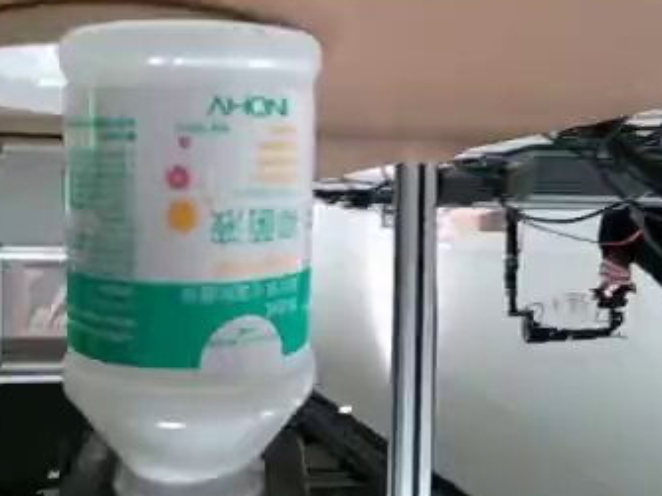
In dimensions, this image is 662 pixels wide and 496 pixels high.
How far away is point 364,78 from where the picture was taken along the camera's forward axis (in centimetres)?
46.9

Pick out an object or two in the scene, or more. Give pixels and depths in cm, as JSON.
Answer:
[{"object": "hydrogen peroxide", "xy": [188, 330], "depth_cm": 11.8}]

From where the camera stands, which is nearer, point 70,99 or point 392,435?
point 70,99

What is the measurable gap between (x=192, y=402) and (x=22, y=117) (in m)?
0.566

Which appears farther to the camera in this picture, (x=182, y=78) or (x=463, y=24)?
(x=463, y=24)

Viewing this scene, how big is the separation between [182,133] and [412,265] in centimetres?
82.1

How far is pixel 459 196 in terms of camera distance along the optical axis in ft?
3.417

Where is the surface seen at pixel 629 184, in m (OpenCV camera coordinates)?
(0.266, -0.058, 0.726)

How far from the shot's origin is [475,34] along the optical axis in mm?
370

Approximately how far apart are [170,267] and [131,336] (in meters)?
0.013

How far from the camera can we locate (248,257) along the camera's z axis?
0.393ft

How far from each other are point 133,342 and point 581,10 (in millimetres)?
277

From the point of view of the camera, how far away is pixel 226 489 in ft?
0.427

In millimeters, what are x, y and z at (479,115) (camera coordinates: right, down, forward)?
(116, -106, 626)

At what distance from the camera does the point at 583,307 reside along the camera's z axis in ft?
7.170

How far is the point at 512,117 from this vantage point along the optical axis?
0.625 m

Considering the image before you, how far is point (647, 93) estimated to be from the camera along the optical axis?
0.527 metres

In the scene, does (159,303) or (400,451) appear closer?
(159,303)
